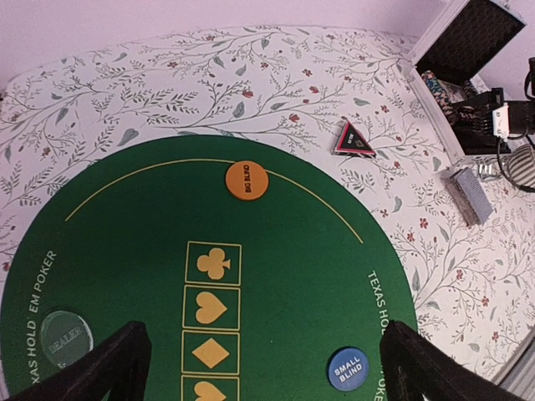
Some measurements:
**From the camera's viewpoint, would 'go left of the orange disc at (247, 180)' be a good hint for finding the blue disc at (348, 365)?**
no

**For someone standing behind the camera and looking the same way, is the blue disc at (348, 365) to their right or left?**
right

